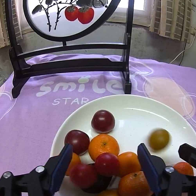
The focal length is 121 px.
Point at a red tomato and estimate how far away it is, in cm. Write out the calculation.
Position in the image: (106, 164)
Edge pixels: (94, 164), (119, 164)
Size in pixels = 119 - 94 = 25 px
Real size ~ 2.7 cm
Distance from the camera = focal length * real size / size in pixels = 121 * 2.7 / 25 = 13.1 cm
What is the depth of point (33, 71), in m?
0.320
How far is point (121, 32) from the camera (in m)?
0.744
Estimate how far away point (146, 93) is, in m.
0.300
